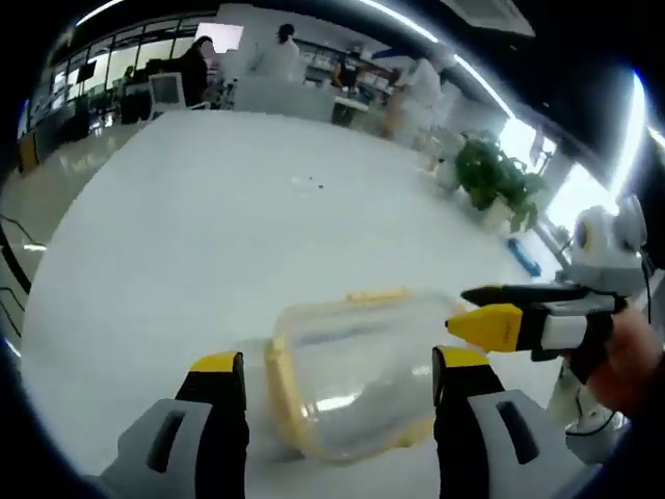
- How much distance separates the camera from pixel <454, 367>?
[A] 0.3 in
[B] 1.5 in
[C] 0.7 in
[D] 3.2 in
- D
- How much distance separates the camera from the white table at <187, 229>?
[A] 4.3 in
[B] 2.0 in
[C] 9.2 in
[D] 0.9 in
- C
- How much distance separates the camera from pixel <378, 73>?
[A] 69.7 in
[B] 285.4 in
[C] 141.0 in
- C
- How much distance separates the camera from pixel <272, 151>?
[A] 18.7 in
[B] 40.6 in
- A
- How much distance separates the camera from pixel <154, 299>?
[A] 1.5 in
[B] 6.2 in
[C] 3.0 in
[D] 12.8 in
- B
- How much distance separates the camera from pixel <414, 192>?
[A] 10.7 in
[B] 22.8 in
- B
